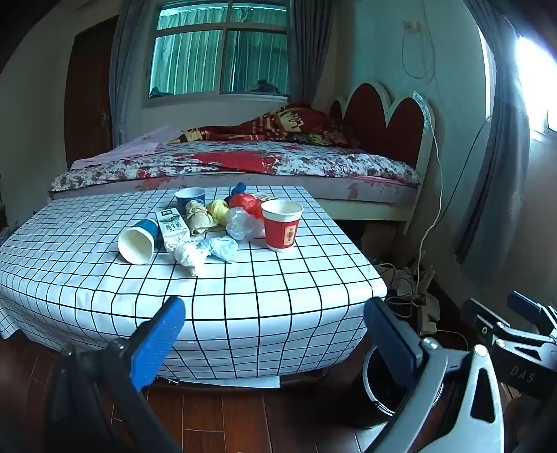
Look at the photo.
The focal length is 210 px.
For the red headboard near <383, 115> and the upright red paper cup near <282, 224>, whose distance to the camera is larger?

red headboard

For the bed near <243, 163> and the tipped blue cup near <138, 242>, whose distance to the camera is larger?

bed

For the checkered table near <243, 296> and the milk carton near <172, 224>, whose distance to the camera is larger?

milk carton

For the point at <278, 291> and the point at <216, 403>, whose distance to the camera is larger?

point at <216, 403>

